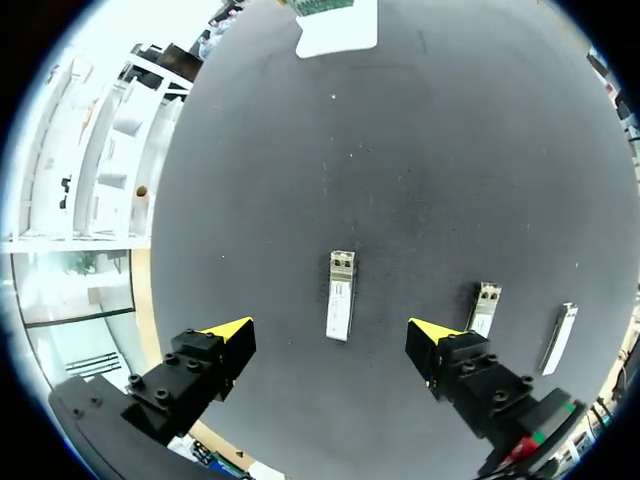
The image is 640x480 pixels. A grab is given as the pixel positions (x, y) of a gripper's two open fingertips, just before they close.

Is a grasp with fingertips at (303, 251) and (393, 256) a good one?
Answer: Yes

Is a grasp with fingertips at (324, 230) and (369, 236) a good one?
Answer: No

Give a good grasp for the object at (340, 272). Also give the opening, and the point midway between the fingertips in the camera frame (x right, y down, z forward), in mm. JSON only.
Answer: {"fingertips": [[302, 291], [386, 297]], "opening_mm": 57, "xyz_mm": [8, 32, 132]}

